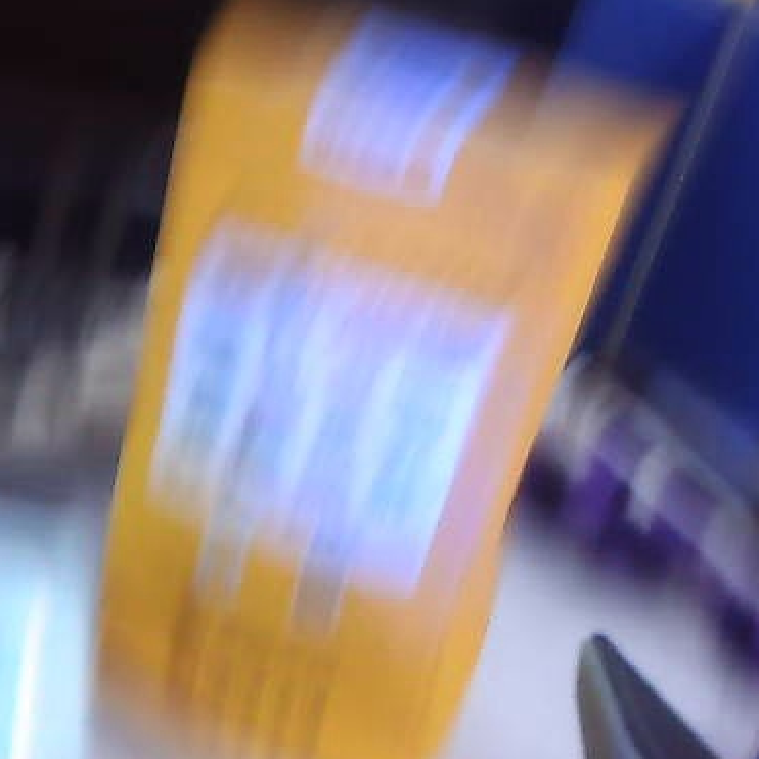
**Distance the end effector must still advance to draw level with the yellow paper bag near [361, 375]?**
approx. 210 mm

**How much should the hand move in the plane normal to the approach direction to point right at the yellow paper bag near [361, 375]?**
right 9 mm, down 115 mm

